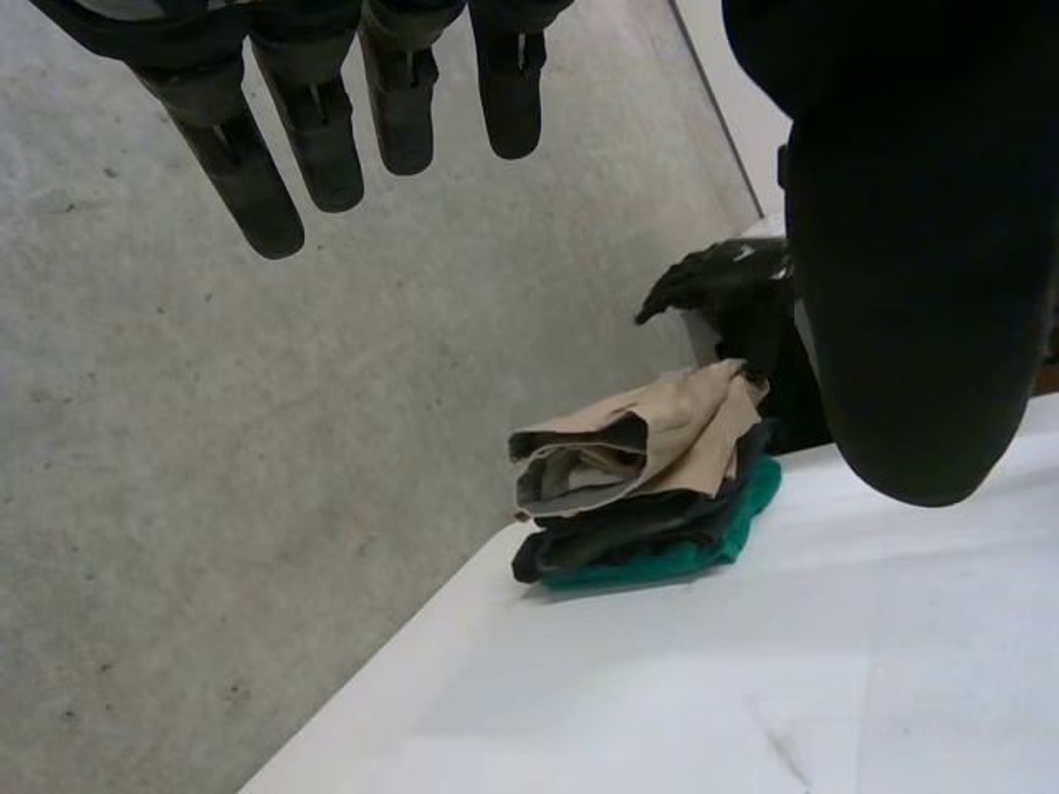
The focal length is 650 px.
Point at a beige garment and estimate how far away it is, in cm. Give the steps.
Location: (601, 454)
Edge pixels: (525, 471), (759, 418)
Apparent span = sqrt((759 - 525)^2 + (471 - 418)^2) = 240 px
Actual span ≈ 22.1 cm
Depth = focal length * actual span / apparent span = 650 * 22.1 / 240 = 59.9 cm
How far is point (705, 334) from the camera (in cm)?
180.7
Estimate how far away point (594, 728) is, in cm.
44.2
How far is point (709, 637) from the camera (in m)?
0.477
